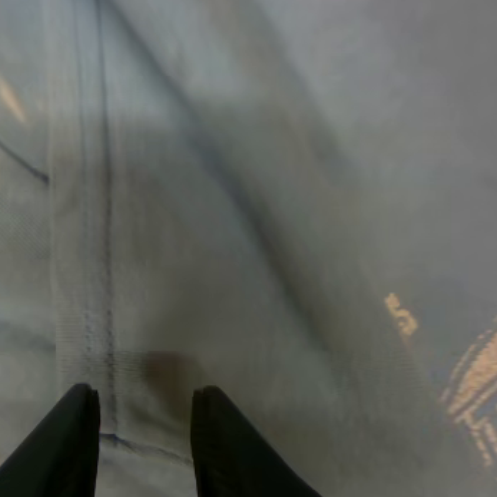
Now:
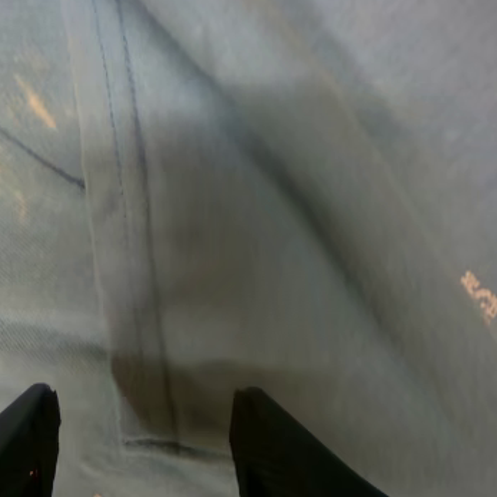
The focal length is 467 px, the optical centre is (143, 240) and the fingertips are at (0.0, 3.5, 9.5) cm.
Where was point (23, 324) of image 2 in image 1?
out of view
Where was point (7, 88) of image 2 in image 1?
out of view
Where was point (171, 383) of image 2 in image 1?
[115, 377]
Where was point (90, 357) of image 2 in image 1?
[37, 349]
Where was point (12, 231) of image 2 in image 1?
out of view
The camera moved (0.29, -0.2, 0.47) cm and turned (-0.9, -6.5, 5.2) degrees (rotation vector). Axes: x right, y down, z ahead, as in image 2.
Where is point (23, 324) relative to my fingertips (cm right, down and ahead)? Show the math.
Same point in image 1: out of view, so can't triangulate
Depth by eye ≈ 12.9 cm
Right of the camera = (x - centre x) * depth / focal length = (23 - 143) * 12.9 / 467 = -3.3 cm
Down from the camera = (y - centre y) * depth / focal length = (324 - 240) * 12.9 / 467 = 2.3 cm
From the fingertips = (right, down, depth) - fingertips = (-3.3, 2.3, 12.9) - (0.0, 3.5, 9.5) = (-3.3, -1.2, 3.4) cm
Is that point where the fingertips would close? no
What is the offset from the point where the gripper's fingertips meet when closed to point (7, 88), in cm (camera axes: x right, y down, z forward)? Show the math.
Same point in image 1: out of view, so can't triangulate
Depth by eye ≈ 12.9 cm
Right of the camera = (x - centre x) * depth / focal length = (7 - 143) * 12.9 / 467 = -3.8 cm
Down from the camera = (y - centre y) * depth / focal length = (88 - 240) * 12.9 / 467 = -4.2 cm
From the fingertips = (right, down, depth) - fingertips = (-3.8, -4.2, 12.9) - (0.0, 3.5, 9.5) = (-3.8, -7.7, 3.4) cm
Is that point where the fingertips would close? no
